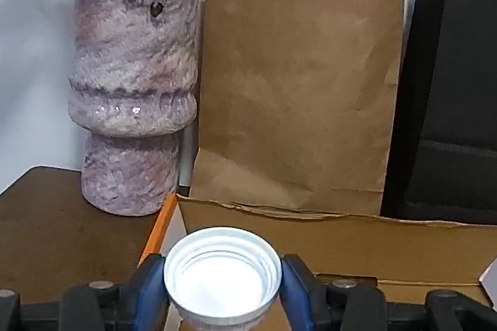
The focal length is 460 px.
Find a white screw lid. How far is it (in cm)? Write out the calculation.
Position in the image: (223, 281)
Opposite edges: (164, 281), (281, 281)
Apparent span = 281 − 164 = 117 px
True span ≈ 3.6 cm
Distance from the camera = focal length × true span / apparent span = 460 × 3.6 / 117 = 14.2 cm
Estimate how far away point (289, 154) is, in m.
0.464
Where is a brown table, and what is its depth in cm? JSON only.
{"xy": [7, 234], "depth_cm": 41.1}
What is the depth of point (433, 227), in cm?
37.0
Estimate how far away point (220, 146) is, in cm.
49.1
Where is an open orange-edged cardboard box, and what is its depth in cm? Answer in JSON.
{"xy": [350, 240], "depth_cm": 38.2}
